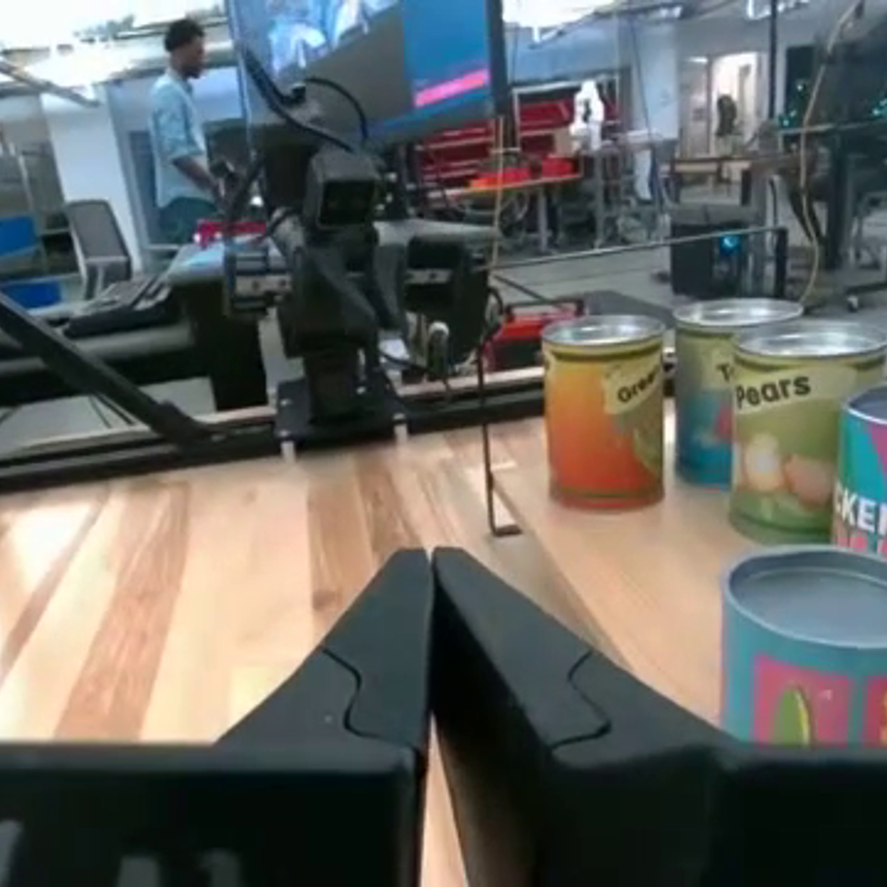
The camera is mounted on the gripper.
### Camera view: the bluish can at (841, 617) left or right of the gripper? Reply in plain English.
From what I can see, right.

### Using the camera on my hand, how far up or down is the bluish can at (841, 617) from where I point? Reply in plain English.
Nudge it 8.5 cm down.

### What forward advance puts the fingertips level with the bluish can at (841, 617)? Reply in plain English.
12.6 cm from the fingertips.

